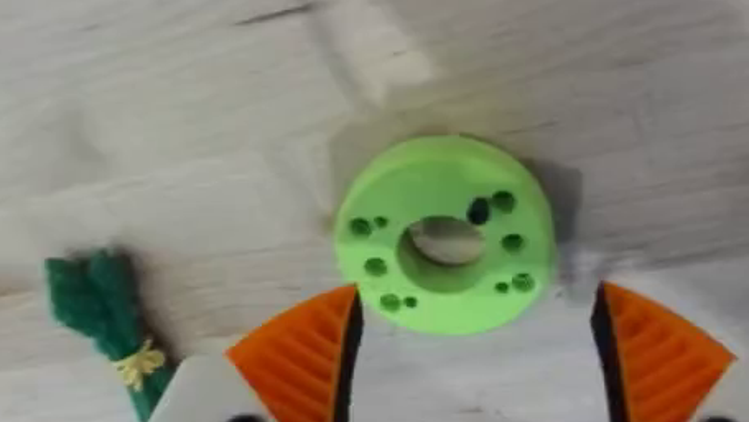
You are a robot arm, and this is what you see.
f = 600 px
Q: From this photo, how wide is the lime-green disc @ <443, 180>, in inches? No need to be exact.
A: 3 in, roughly.
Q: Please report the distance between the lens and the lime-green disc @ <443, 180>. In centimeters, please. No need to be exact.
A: Looks like 22 cm.
